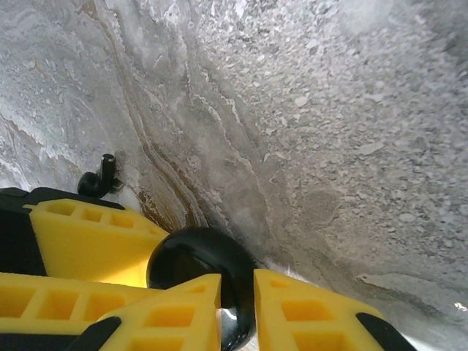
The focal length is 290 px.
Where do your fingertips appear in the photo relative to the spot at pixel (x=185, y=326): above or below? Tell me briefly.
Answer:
The fingertips appear above the spot at pixel (x=185, y=326) in the photo.
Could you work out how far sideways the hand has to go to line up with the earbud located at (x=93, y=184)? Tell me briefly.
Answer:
3.0 in to the left, more or less.
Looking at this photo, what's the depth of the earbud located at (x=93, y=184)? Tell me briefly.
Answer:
I'd estimate 5.8 in.
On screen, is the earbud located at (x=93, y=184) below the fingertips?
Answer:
No.
